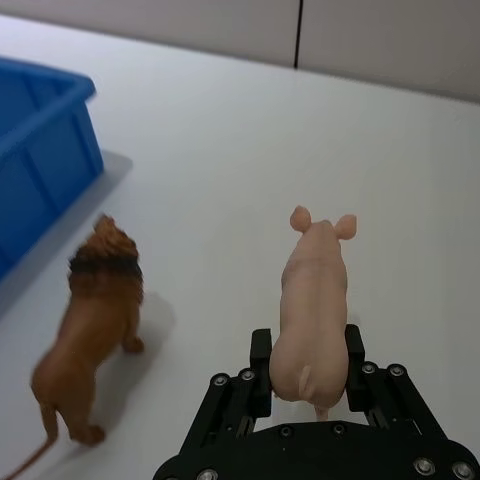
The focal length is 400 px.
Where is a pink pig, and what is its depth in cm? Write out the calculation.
Location: (311, 300)
Opposite edges: (280, 308), (346, 317)
Apparent size = √((346 − 280)² + (317 − 308)²) = 67 px
Actual size ≈ 2.7 cm
Distance = focal length × actual size / apparent size = 400 × 2.7 / 67 = 16.1 cm
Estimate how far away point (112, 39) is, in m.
0.475
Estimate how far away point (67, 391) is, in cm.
15.4
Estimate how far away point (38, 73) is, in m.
0.267
